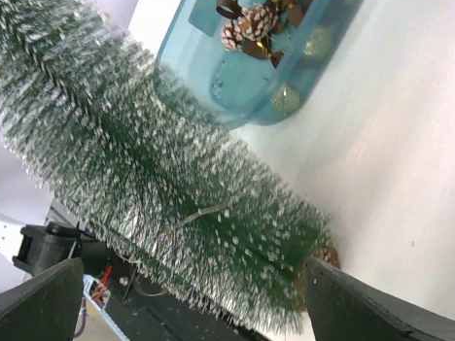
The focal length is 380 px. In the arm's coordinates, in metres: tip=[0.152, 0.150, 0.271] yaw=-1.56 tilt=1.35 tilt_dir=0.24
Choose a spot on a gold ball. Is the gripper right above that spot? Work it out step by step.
Gold ball: at (319, 45)
Spot straight below the gripper: (408, 318)
Error right in the picture ≈ -0.026 m
Error up in the picture ≈ 0.297 m
Picture right, in the arm's axes = (cos(yaw), sin(yaw)) = (cos(-1.56), sin(-1.56)) = (0.011, -1.000)
Picture up, in the arm's axes = (-sin(yaw), cos(yaw)) = (1.000, 0.011)
Move = error right · picture right + error up · picture up = -0.026 · (0.011, -1.000) + 0.297 · (1.000, 0.011) = (0.297, 0.029) m
Target = tip + move = (0.152, 0.150) + (0.297, 0.029) = (0.449, 0.179) m
Length of the move = √(0.297² + 0.029²) = 0.298 m
Lined up (within 0.02 m)? 0.298 ≥ 0.02, so no
